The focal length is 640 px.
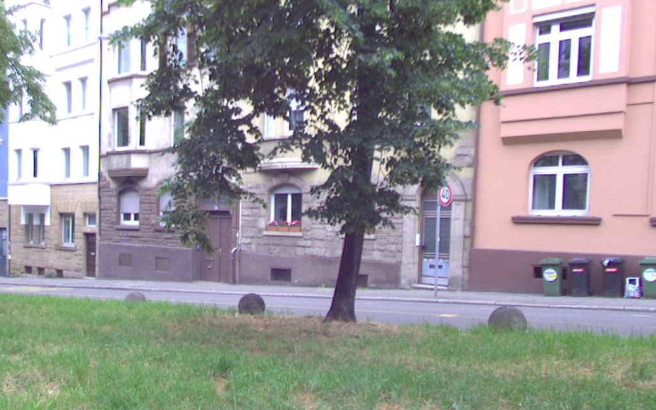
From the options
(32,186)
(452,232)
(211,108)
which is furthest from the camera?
(32,186)

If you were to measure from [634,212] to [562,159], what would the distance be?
2214 mm

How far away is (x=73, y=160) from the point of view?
30.3m

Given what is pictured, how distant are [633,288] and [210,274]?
49.2ft

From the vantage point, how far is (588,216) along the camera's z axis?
56.3ft

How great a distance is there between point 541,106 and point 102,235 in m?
19.8

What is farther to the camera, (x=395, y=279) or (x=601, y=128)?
(x=395, y=279)

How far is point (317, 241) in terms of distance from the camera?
71.6ft

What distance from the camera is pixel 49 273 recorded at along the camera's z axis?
103 feet

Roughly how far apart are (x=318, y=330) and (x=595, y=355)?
335cm

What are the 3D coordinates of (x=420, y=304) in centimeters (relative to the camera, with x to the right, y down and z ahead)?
(228, 245, 1655)

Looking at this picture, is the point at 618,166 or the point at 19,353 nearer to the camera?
the point at 19,353

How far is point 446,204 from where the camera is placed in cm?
1732

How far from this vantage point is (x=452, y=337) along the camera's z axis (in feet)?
24.8

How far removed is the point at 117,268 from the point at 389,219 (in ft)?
74.0

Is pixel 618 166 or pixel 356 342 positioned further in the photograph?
pixel 618 166

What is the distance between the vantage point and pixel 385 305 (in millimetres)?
16224

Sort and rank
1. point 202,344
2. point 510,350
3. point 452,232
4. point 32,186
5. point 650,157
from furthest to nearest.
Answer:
point 32,186 > point 452,232 > point 650,157 > point 202,344 > point 510,350

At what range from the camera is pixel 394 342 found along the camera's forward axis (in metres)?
7.42

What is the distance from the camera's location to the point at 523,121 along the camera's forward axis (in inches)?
705

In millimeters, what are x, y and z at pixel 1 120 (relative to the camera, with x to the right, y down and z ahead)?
(-5083, -1301, 9540)

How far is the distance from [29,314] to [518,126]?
43.0 ft

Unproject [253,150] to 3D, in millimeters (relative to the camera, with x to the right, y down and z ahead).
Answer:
(-955, -679, 8202)
